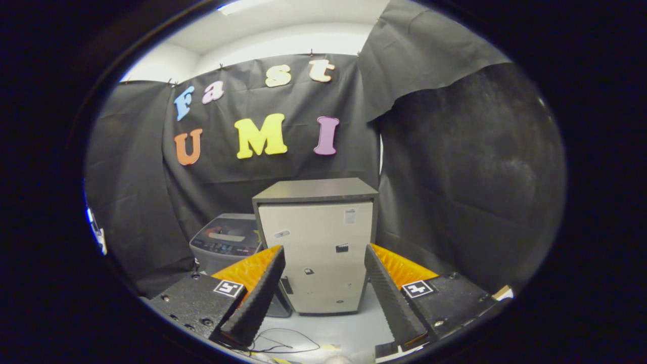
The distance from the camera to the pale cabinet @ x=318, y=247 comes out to 52.6 cm.
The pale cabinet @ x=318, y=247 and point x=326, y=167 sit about 67.8 cm from each other.
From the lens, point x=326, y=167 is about 108.5 cm away.
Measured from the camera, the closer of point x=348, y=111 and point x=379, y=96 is point x=379, y=96.
